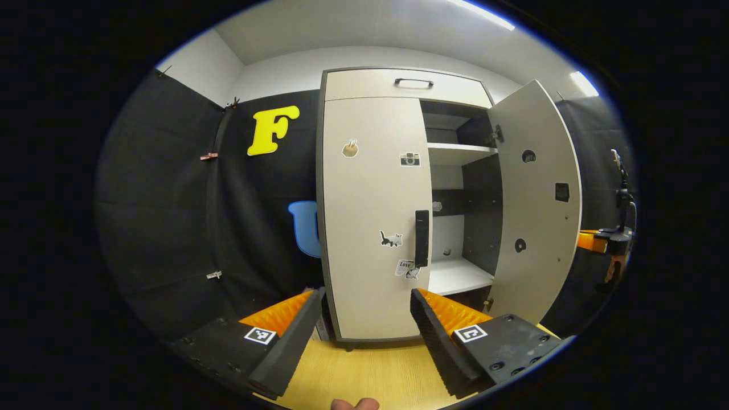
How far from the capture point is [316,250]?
841 millimetres

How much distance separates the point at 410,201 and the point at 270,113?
937 mm

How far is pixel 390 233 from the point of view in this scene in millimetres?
419

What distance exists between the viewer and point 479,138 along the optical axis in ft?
1.625

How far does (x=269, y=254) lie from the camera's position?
0.822 m

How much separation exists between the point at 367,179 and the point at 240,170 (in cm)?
76.5

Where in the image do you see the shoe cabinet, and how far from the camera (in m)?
[398, 85], 0.402 m

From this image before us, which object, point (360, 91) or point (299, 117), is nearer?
point (360, 91)

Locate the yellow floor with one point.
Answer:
(370, 370)

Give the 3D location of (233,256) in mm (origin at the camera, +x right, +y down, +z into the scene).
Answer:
(-706, 298, 767)

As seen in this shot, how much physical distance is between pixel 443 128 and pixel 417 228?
0.550 meters

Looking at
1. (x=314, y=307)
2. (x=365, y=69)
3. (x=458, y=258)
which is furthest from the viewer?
(x=458, y=258)

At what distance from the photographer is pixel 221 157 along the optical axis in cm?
73.6

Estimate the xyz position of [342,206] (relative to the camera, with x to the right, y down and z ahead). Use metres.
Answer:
(-0.051, -0.004, 0.417)

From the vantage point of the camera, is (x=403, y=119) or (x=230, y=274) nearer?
(x=403, y=119)

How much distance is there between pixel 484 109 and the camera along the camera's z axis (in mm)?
395

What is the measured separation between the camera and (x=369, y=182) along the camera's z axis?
1.358 feet

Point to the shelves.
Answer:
(458, 275)

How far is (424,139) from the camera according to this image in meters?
0.404

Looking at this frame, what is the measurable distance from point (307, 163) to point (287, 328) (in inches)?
33.42
